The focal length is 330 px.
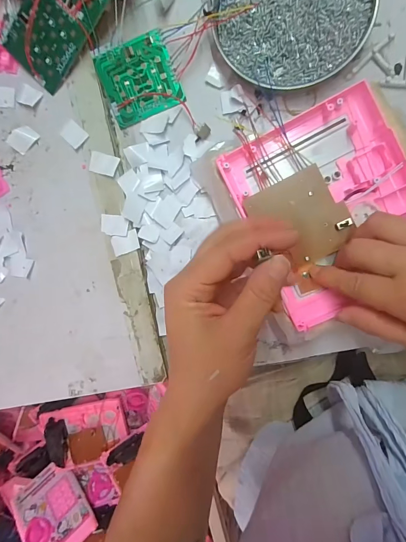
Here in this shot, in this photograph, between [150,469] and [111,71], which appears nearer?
[150,469]

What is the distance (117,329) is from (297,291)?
0.602 ft

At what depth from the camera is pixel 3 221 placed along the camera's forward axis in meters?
0.356

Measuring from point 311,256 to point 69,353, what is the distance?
0.268 meters

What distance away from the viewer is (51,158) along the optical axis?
1.125 ft

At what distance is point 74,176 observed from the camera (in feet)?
1.106

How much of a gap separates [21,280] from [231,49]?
0.316 meters

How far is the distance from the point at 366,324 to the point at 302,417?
0.145 metres

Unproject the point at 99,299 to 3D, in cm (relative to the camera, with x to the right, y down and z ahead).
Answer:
(-10.9, 2.9, 34.2)

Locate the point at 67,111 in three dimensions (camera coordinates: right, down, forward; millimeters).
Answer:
(-139, -163, 334)

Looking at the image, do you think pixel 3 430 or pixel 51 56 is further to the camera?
pixel 3 430

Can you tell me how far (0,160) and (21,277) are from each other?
0.420ft

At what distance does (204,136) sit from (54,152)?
0.521 ft

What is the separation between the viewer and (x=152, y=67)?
12.45 inches

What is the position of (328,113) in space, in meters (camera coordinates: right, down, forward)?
(0.104, -0.130, 0.270)

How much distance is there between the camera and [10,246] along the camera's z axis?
1.166 feet

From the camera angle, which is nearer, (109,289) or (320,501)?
(320,501)

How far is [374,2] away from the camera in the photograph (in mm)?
270

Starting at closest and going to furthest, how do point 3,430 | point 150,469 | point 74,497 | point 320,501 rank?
1. point 320,501
2. point 150,469
3. point 74,497
4. point 3,430

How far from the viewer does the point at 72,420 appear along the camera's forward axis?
67.6cm

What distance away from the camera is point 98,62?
0.317 meters

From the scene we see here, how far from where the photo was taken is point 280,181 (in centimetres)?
27.6

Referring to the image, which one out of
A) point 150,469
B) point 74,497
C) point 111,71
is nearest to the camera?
point 150,469
